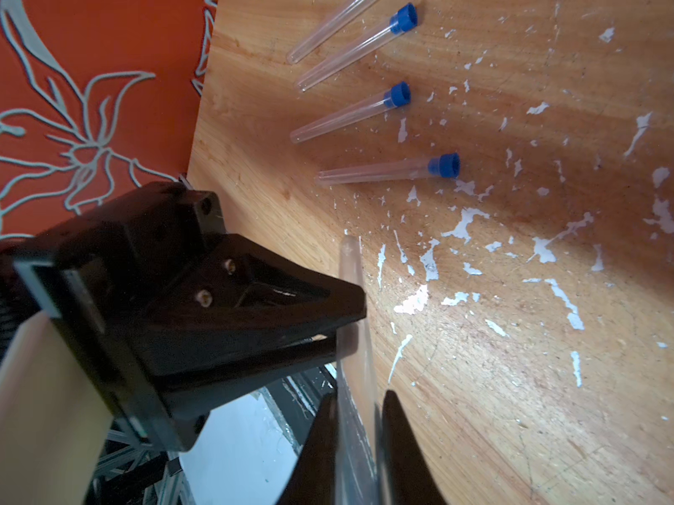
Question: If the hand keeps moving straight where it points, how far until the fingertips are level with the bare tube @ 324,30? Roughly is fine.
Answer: Roughly 31 cm.

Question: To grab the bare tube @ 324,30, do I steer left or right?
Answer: It's left for the bare tube @ 324,30.

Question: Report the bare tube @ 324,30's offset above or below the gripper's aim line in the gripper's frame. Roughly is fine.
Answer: Move 15 cm up.

